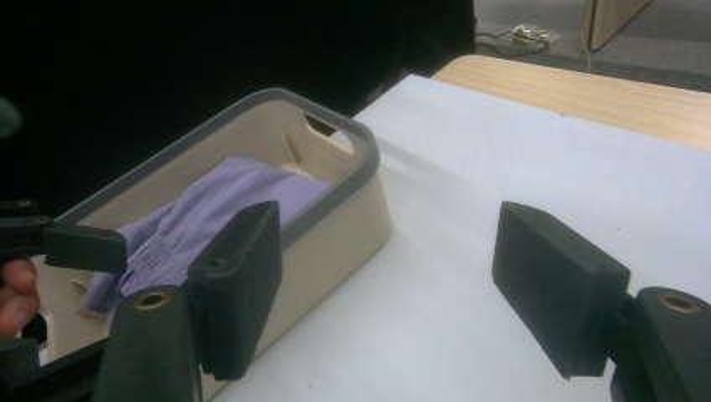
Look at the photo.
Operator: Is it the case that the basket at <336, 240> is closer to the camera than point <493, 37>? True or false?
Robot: True
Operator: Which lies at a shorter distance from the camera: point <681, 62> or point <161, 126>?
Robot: Point <161, 126>
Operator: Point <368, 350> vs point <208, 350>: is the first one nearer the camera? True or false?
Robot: False
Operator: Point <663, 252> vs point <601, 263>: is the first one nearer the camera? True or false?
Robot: False
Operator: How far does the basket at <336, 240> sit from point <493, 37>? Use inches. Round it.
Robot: 73 inches
